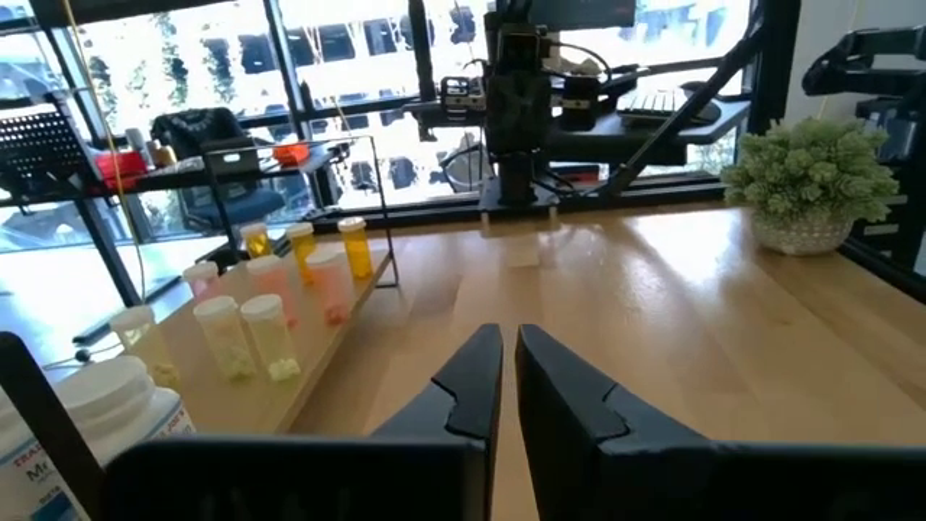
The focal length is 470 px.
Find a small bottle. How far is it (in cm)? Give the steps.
Position in the image: (266, 332)
Edges: (258, 295), (281, 379)
Apparent size = sqrt((281 - 258)^2 + (379 - 295)^2) = 87 px
Actual size: about 6.5 cm
Distance from the camera = focal length * actual size / apparent size = 470 * 6.5 / 87 = 35.1 cm
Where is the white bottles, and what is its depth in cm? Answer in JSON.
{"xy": [100, 398], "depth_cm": 21.0}
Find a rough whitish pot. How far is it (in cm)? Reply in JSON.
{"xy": [795, 230], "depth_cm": 50.1}
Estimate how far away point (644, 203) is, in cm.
75.1
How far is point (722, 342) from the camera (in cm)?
40.3
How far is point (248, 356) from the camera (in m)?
0.356
